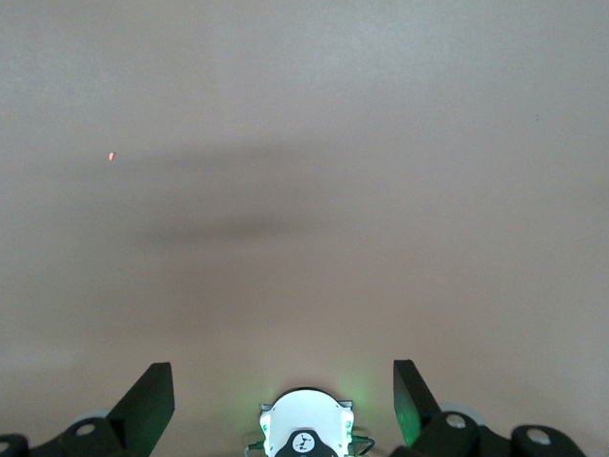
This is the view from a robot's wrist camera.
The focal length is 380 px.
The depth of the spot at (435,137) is 560 mm.
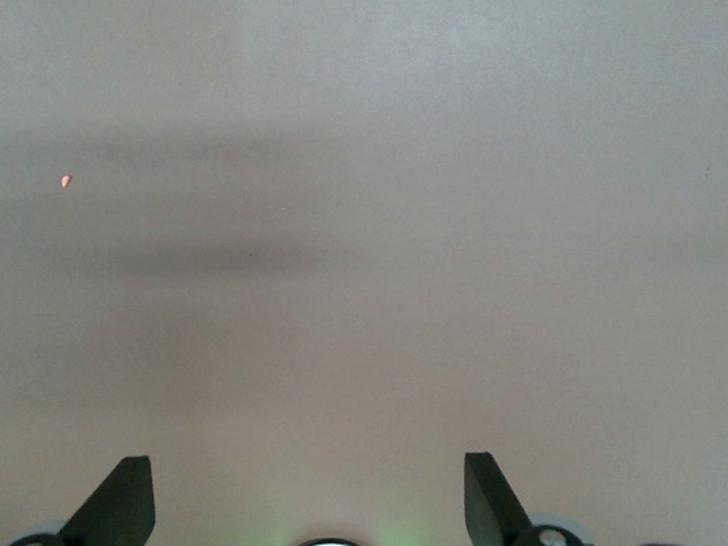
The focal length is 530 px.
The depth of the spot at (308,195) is 532 mm.
